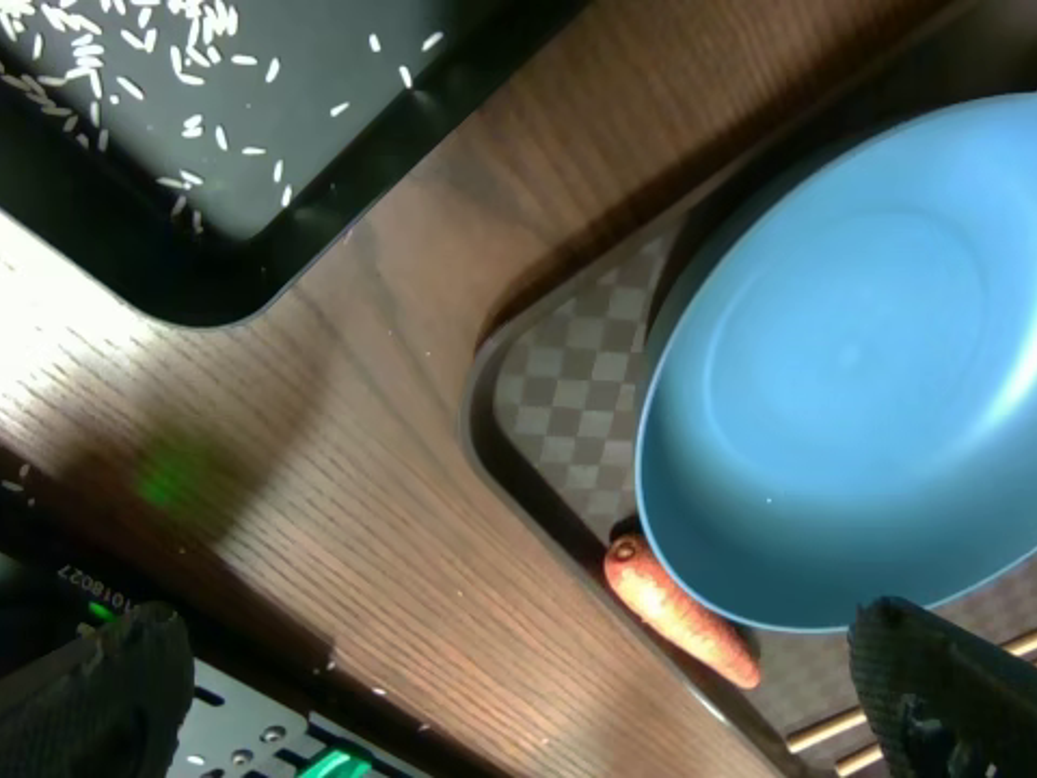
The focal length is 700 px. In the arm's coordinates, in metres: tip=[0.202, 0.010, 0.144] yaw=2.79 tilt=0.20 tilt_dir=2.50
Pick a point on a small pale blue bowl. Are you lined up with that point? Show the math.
Small pale blue bowl: pixel (925, 366)
Going straight down, the gripper lands at: (422, 266)
Gap right in the picture ≈ 0.194 m
Gap up in the picture ≈ -0.048 m
Picture right, in the arm's axes = (cos(yaw), sin(yaw)) = (cos(2.79), sin(2.79)) = (-0.939, 0.344)
Picture up, in the arm's axes = (-sin(yaw), cos(yaw)) = (-0.344, -0.939)
Move = gap right · picture right + gap up · picture up = 0.194 · (-0.939, 0.344) + (-0.048) · (-0.344, -0.939) = (-0.166, 0.112) m
New position = tip + move = (0.202, 0.010) + (-0.166, 0.112) = (0.036, 0.122) m
Length of the move = √((-0.166)² + 0.112²) = 0.200 m
Lined up (within 0.02 m)? 0.200 ≥ 0.02, so no
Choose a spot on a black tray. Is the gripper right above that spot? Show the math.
Black tray: pixel (85, 197)
Going straight down, the gripper lands at: (422, 266)
Gap right in the picture ≈ -0.089 m
Gap up in the picture ≈ 0.029 m
Picture right, in the arm's axes = (cos(yaw), sin(yaw)) = (cos(2.79), sin(2.79)) = (-0.939, 0.344)
Picture up, in the arm's axes = (-sin(yaw), cos(yaw)) = (-0.344, -0.939)
Move = gap right · picture right + gap up · picture up = -0.089 · (-0.939, 0.344) + 0.029 · (-0.344, -0.939) = (0.074, -0.058) m
New position = tip + move = (0.202, 0.010) + (0.074, -0.058) = (0.276, -0.048) m
Length of the move = √(0.074² + (-0.058)²) = 0.094 m
Lined up (within 0.02 m)? 0.094 ≥ 0.02, so no
